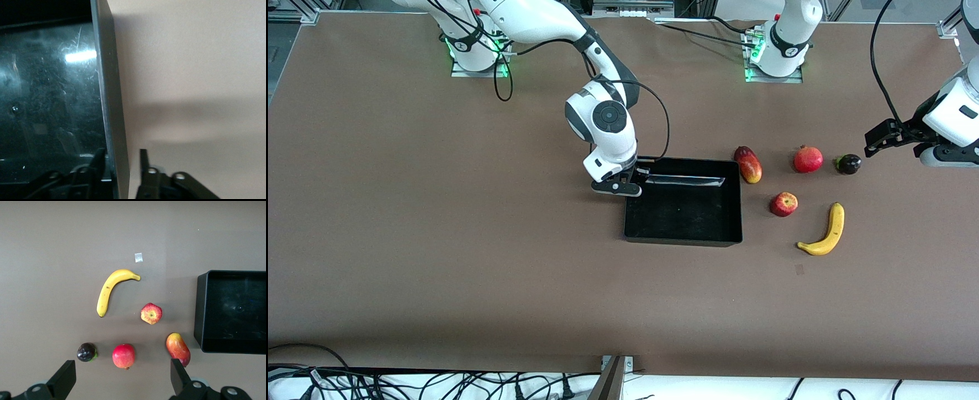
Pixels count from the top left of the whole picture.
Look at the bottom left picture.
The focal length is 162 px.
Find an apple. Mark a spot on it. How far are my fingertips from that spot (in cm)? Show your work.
Where the fingertips would meet: pixel (124, 363), depth ≈ 16.4 cm
Apple: pixel (151, 314), depth ≈ 50.3 cm
Ahead = object depth − fingertip depth = 50.3 − 16.4 = 33.9 cm
Right of the fingertips ≈ 6.4 cm
Down from the fingertips ≈ -2.6 cm
Straight-line distance = √(ahead² + right² + down²) = √(33.9² + 6.4² + (-2.6)²) = 34.6 cm
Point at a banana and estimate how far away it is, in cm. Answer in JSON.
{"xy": [107, 288], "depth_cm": 52.0}
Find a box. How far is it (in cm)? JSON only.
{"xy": [200, 311], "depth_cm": 49.7}
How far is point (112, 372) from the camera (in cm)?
59.2
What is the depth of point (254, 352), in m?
0.461
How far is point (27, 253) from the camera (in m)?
0.549
